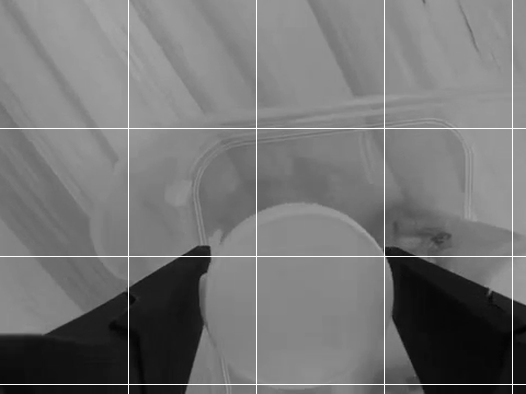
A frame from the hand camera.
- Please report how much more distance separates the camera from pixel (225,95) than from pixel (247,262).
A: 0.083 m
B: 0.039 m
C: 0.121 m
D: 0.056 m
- D
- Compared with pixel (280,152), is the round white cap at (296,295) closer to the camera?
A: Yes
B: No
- A
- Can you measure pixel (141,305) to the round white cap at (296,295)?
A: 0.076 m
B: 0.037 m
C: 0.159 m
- B
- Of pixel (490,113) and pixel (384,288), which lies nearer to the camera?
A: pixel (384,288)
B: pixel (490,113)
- A
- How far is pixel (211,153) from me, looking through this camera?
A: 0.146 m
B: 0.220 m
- A
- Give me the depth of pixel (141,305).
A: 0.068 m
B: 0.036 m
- A
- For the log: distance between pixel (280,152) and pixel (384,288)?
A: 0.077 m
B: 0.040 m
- A
